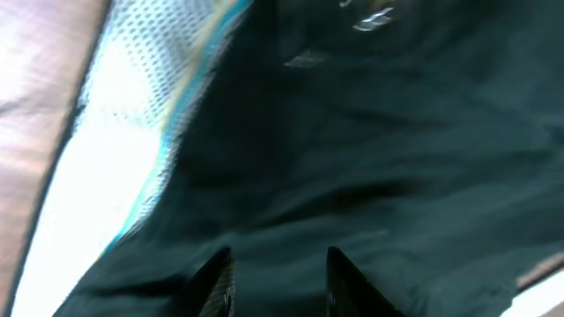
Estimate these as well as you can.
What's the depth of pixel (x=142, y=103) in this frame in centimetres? 7.6
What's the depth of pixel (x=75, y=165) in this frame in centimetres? 7.9
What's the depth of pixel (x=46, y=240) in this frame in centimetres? 9.1
